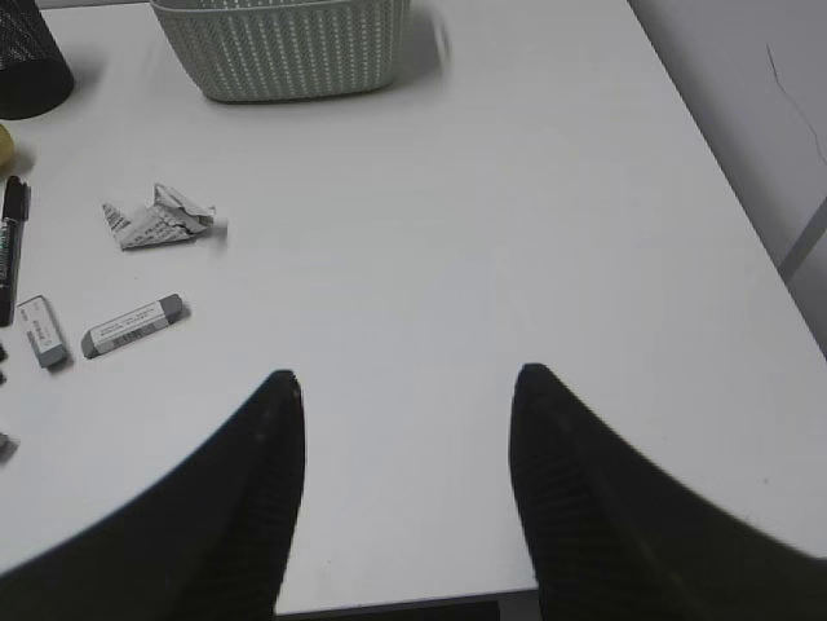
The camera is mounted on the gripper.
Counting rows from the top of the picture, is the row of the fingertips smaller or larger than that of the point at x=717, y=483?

The row number is smaller for the fingertips.

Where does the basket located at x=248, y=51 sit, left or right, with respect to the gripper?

Left!

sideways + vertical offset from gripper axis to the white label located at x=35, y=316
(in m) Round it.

The gripper should go 0.23 metres to the left and 0.11 metres down.

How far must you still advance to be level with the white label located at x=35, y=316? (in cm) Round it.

26 centimetres ahead.

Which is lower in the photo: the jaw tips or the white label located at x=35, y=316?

In the photo, the jaw tips appear lower than the white label located at x=35, y=316.

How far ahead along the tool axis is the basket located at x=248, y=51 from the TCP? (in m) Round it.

Looks like 0.42 metres.

